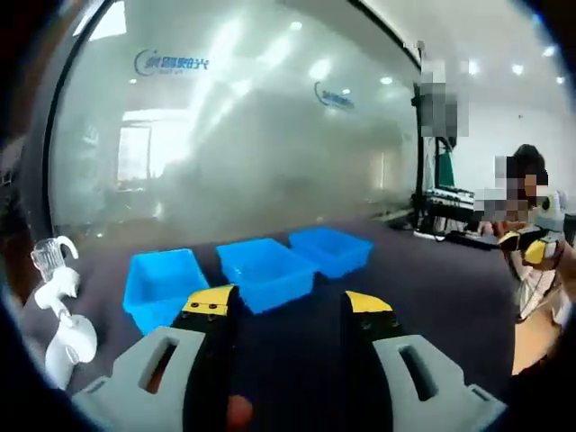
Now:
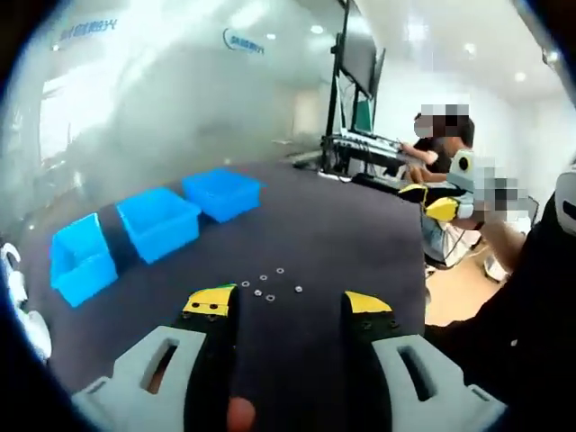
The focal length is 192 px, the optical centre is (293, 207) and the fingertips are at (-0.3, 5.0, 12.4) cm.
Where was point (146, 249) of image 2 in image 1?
[253, 300]
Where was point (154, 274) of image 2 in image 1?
[259, 326]
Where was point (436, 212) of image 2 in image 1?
[531, 256]
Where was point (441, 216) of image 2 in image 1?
[534, 259]
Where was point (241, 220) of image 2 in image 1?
[350, 279]
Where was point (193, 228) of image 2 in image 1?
[308, 284]
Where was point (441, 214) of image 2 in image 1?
[535, 257]
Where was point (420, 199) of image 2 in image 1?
[514, 247]
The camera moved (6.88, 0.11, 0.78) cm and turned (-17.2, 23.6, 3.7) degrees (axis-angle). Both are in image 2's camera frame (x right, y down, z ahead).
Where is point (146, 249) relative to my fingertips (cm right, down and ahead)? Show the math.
In image 1: (253, 300)
Lens distortion: too large to triangulate
Depth ≈ 20.7 cm
Right of the camera ≈ -20.8 cm
Down from the camera ≈ 5.9 cm
Offset = (right, down, depth) - fingertips = (-20.8, 5.9, 20.7) - (-0.3, 5.0, 12.4) = (-20.5, 0.9, 8.3) cm
Would the fingertips close on that exact spot? no
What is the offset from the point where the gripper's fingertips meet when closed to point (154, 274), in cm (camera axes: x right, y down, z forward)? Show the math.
In image 1: (259, 326)
Lens distortion: too large to triangulate
Depth ≈ 20.3 cm
Right of the camera ≈ -19.4 cm
Down from the camera ≈ 9.2 cm
Offset = (right, down, depth) - fingertips = (-19.4, 9.2, 20.3) - (-0.3, 5.0, 12.4) = (-19.1, 4.2, 7.9) cm
Would the fingertips close on that exact spot? no
